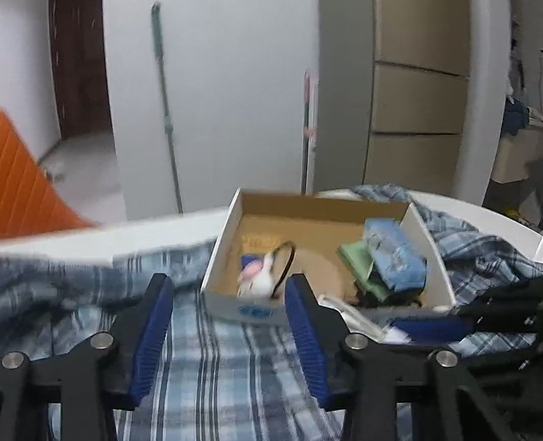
Query: Where along the depth axis is the point at (471, 30), counting from the camera? Give it in cm. Roughly is fine. Spell it out.
Result: ninety-two centimetres
Query: How far apart are the point at (394, 251) and the point at (271, 146) in real space, point to point? Give it in cm. Roughly is fine. Spell it out.
Result: one hundred twenty-four centimetres
Query: distance camera the point at (394, 251)
Give it in cm. Roughly is fine. Spell it out.
Result: thirty centimetres
Query: distance camera the point at (429, 208)
Give it in cm. Roughly is fine. Spell it out.
Result: fifty-two centimetres
Query: Check which of the point at (271, 146) and the point at (53, 7) is farther from the camera.
Result: the point at (53, 7)
Query: Between the point at (122, 162) and the point at (471, 30), how far is it? Give it in cm. Roughly is fine. Spell it out.
Result: one hundred sixty-six centimetres
Query: The point at (356, 70) and the point at (122, 162): which of them is farther from the lens?
Result: the point at (122, 162)
